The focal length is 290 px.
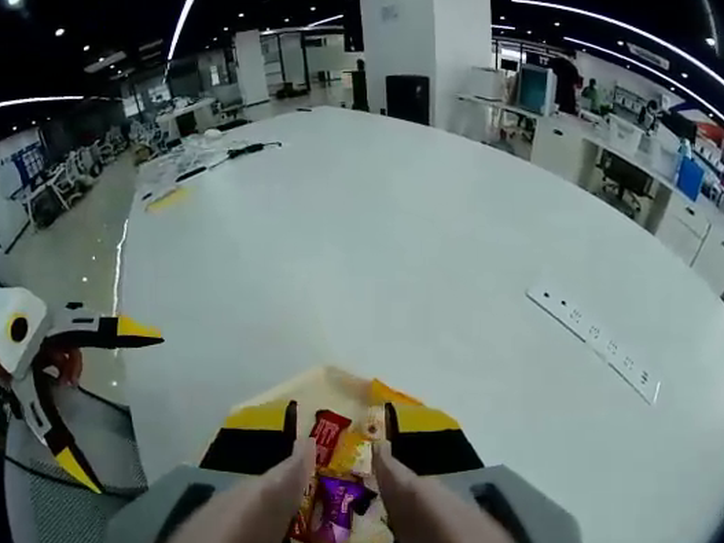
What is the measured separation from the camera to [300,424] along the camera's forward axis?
10.42 inches

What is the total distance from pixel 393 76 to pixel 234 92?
15.059 feet

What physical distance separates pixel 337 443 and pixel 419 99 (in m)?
2.755

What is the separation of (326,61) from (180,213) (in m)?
6.650

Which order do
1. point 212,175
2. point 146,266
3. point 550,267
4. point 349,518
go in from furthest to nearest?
point 212,175, point 146,266, point 550,267, point 349,518

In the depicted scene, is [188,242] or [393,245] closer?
[393,245]

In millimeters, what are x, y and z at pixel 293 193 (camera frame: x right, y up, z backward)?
(-162, 187, -659)

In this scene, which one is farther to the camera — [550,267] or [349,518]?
[550,267]

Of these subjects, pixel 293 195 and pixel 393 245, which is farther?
pixel 293 195

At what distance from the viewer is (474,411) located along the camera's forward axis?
10.76 inches

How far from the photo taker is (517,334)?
344 mm

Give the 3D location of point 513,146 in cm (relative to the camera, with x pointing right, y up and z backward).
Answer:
(145.2, 118.6, -231.0)

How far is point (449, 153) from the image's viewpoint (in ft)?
2.790

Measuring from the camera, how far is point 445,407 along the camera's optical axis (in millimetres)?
281

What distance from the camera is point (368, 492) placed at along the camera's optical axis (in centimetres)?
20.4

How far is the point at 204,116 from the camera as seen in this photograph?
4053 mm

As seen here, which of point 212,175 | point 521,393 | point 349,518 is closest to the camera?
point 349,518

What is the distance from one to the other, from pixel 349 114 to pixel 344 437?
146.4 centimetres

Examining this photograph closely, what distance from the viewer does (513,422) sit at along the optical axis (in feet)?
0.842

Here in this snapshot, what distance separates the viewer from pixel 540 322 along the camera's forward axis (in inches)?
14.01

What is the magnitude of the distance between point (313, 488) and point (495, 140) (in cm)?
282.7

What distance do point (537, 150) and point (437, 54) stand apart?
1246 mm

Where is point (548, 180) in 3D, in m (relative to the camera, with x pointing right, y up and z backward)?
(0.572, 0.275, -0.719)
